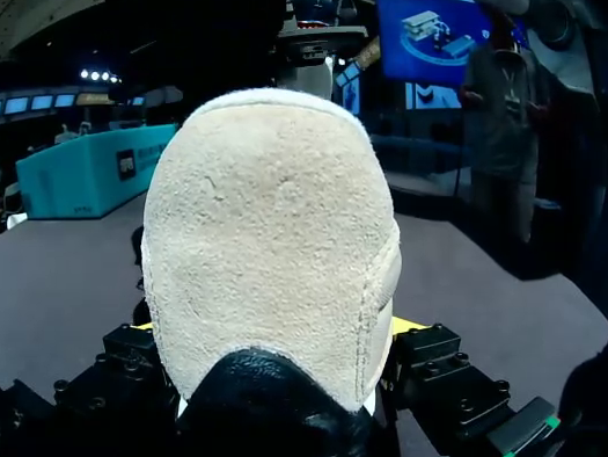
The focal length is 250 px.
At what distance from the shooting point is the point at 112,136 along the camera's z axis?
0.310m

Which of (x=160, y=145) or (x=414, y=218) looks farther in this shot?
(x=160, y=145)

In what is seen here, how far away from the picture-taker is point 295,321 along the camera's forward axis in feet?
0.161

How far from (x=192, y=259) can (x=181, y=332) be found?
0.019 meters

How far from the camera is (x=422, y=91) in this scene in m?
3.316

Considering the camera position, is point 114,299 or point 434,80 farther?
point 434,80

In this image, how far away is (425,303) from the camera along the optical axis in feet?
0.532

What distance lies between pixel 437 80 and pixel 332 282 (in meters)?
1.587

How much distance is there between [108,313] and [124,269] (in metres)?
0.065

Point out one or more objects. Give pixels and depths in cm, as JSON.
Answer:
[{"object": "beige shoe", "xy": [269, 238], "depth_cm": 4.9}]

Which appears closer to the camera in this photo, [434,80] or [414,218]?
[414,218]

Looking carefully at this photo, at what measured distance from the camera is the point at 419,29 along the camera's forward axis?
100.4cm

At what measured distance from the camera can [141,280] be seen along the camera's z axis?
177mm

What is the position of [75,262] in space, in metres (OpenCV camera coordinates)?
(-0.253, 0.042, 0.183)

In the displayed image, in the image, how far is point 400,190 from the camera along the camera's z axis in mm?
442

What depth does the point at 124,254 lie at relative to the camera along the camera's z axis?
21.1cm

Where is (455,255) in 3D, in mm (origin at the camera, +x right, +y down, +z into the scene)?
(161, 30, 223)

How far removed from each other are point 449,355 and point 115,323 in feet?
0.631
